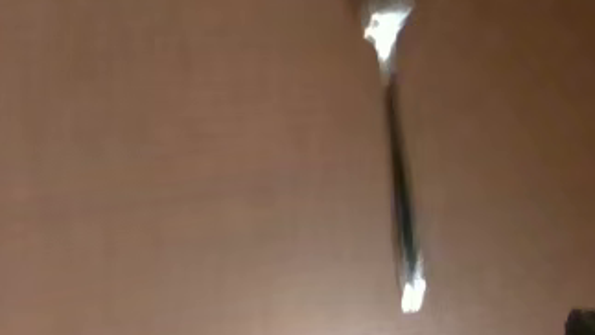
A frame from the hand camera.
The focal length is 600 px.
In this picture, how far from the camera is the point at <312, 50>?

32 centimeters.

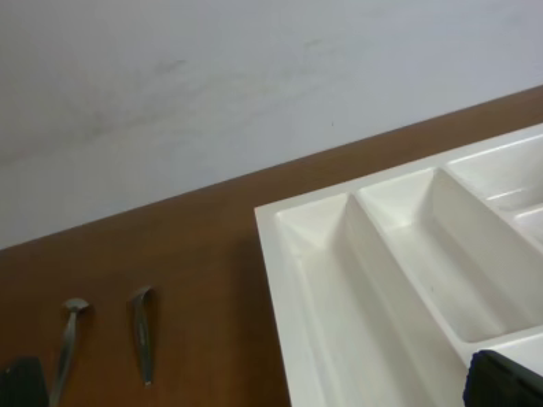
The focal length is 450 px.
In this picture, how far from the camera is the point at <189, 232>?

54 centimeters.

